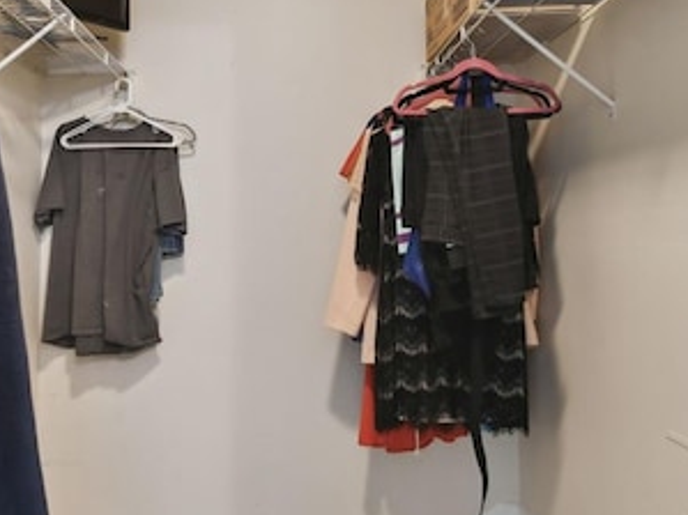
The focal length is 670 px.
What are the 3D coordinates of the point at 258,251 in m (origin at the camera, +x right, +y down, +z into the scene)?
(-0.31, -0.02, 2.34)

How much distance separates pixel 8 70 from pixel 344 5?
115cm

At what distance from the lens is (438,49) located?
2.15 meters

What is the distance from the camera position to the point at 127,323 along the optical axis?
2.21 m

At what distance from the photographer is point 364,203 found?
2023mm

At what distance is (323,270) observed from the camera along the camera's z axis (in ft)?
7.76

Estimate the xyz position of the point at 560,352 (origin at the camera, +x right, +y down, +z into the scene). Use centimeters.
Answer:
(62, 27, 206)

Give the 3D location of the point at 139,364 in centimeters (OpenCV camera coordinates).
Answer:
(-73, 38, 232)

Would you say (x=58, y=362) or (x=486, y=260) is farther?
(x=58, y=362)

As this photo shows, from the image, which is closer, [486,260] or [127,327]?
[486,260]

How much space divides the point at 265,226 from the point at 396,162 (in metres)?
0.64

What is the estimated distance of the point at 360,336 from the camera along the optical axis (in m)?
2.13

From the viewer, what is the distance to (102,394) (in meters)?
2.31

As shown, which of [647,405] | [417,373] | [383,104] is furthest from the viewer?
[383,104]

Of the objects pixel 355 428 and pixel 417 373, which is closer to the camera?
pixel 417 373

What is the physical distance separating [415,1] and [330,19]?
306 millimetres

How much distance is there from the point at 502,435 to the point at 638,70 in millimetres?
1342

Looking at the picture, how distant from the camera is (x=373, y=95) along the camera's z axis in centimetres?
235

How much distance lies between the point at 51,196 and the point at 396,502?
160cm

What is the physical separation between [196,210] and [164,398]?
674 mm

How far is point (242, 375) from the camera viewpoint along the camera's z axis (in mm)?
2357

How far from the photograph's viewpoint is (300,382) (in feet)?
7.78

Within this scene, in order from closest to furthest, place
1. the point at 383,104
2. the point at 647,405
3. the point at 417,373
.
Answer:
1. the point at 647,405
2. the point at 417,373
3. the point at 383,104
